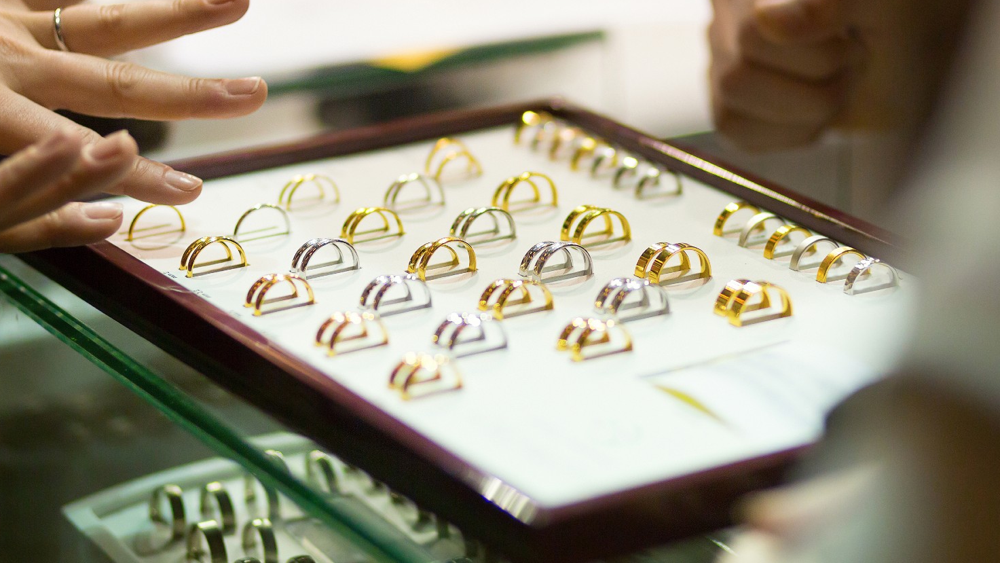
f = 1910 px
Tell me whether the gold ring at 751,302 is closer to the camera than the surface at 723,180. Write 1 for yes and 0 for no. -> 1
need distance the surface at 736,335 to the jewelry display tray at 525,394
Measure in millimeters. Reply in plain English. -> The actual distance between the surface at 736,335 and the jewelry display tray at 525,394 is close to 73 mm.
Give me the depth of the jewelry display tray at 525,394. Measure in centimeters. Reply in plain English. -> Seen from the camera, the jewelry display tray at 525,394 lies at a depth of 53.2 cm.
